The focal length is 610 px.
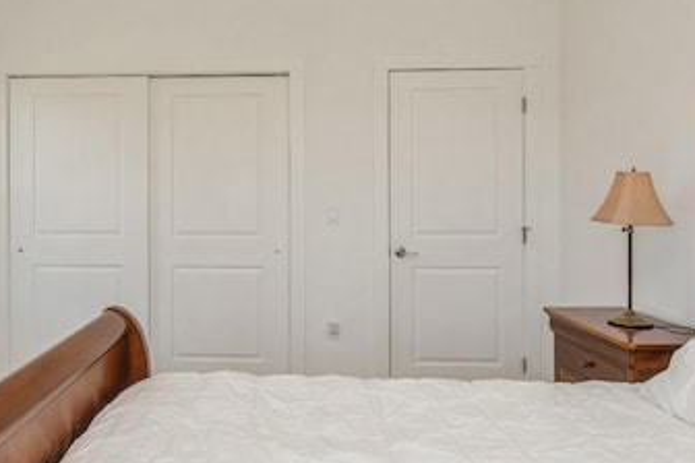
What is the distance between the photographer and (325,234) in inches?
144

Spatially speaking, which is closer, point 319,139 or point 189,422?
point 189,422

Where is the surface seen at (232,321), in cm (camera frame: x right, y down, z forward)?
(-71, 54, 367)

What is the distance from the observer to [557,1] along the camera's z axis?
366cm

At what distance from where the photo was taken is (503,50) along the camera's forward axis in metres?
3.65

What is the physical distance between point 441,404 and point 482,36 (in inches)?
100

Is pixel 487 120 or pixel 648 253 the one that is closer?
pixel 648 253

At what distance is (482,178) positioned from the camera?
3712 millimetres

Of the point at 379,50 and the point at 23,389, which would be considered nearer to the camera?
the point at 23,389

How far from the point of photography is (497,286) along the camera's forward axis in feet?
12.3

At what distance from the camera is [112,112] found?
3.49m

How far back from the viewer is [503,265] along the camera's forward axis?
3.76 meters

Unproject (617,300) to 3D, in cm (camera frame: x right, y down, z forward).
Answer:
(126, 32, 315)

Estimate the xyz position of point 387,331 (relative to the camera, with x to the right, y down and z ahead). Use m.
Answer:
(0.22, 0.59, 3.71)

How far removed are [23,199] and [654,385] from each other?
3299mm

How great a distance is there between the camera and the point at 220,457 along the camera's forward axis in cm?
131

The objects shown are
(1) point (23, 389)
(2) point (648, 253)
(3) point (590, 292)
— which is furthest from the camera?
(3) point (590, 292)

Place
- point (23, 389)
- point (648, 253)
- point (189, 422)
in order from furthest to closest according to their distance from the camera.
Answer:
point (648, 253) → point (189, 422) → point (23, 389)

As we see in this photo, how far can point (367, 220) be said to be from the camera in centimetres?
366

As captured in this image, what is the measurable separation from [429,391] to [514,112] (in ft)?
7.60

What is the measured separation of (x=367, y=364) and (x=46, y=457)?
97.8 inches

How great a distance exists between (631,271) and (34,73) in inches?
131

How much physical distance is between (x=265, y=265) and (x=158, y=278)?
67 centimetres
